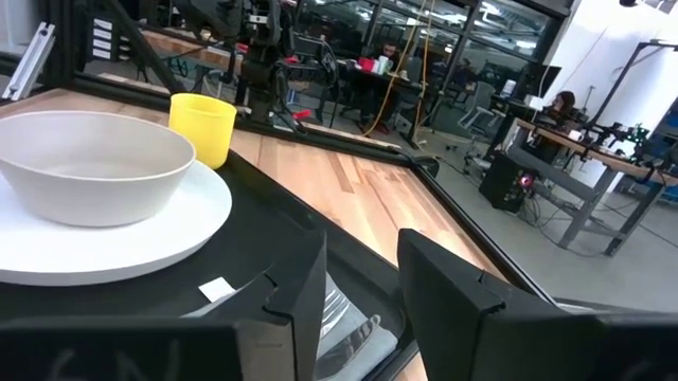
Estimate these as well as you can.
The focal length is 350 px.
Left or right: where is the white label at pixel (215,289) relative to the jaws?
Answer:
Left.
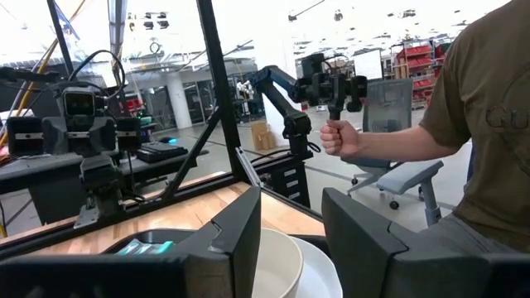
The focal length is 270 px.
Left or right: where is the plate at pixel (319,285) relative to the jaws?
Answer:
Right.
